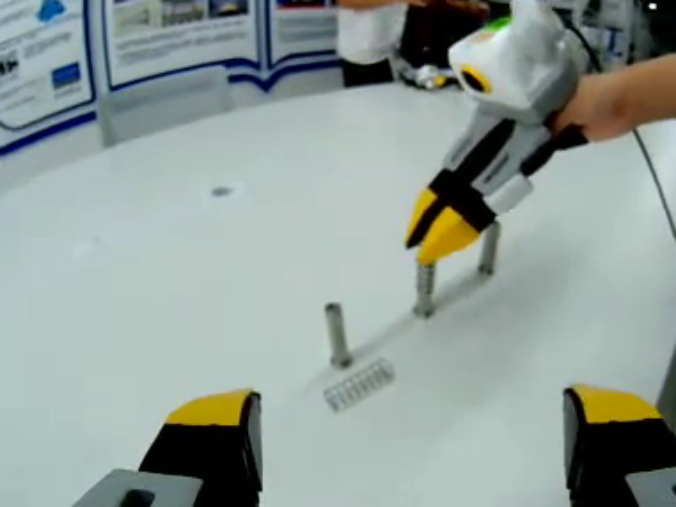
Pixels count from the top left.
Looking at the point at (467, 390) and the point at (316, 119), the camera sits closer to the point at (467, 390).
The estimated distance from the point at (222, 183) to the point at (316, 119) is 0.414 metres.
The distance between the camera and the point at (222, 183) comes out to 0.601 metres.
